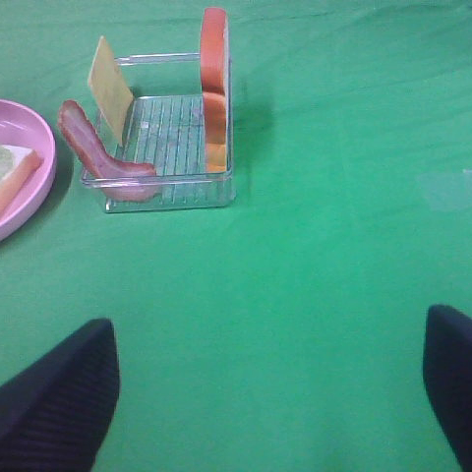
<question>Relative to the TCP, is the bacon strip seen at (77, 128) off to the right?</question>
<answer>No.</answer>
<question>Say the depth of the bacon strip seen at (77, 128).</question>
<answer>42.5 cm.</answer>
